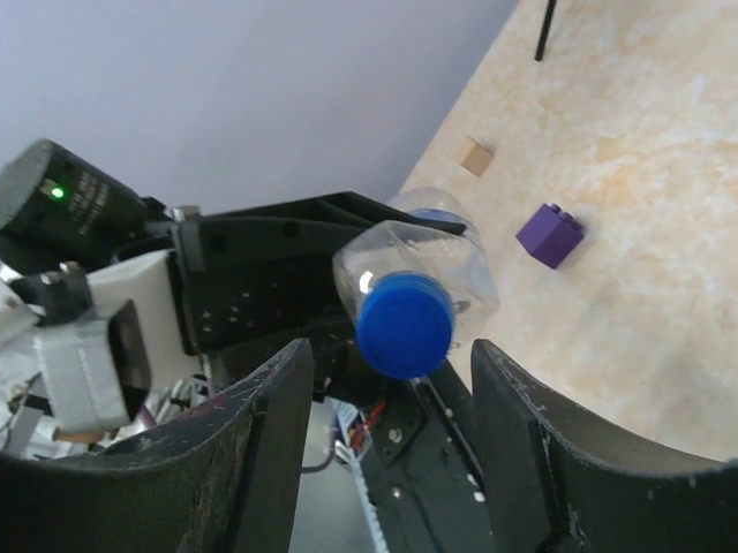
Query: Taking horizontal pixel position as a number rising toward the right, does the purple cube near (550, 235) score higher than the blue cap near (404, 328)?
Result: yes
Query: Moving rightward in the image from the bottle near (414, 282), is the gripper heading toward or away from the purple cube near (550, 235)?
Result: toward
Query: If they were exactly equal in size, which would fill more of the frame: the bottle near (414, 282) or the purple cube near (550, 235)?
Result: the bottle
Query: Would a stick that only spans the distance from the camera to the purple cube near (550, 235) be long enough to touch the bottle near (414, 282) from the camera?
Result: yes
